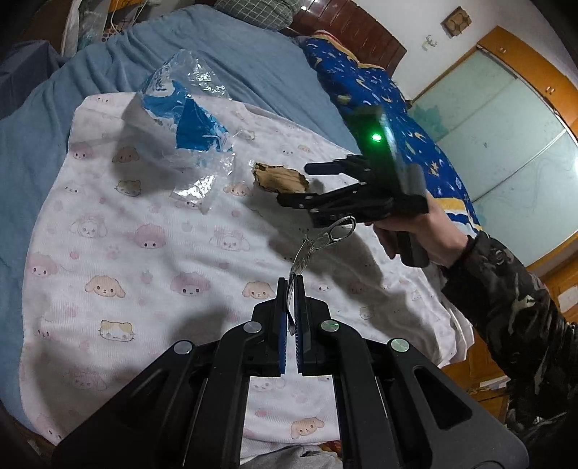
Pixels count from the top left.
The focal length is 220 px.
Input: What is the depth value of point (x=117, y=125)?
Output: 17.3 cm, roughly.
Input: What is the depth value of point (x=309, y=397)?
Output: 15.2 cm, roughly.
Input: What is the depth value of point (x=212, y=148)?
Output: 17.7 cm, roughly.
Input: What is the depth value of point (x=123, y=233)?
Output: 15.9 cm, roughly.
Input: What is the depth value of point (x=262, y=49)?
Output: 63.4 cm, roughly.
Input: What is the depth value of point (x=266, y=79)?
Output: 49.3 cm, roughly.
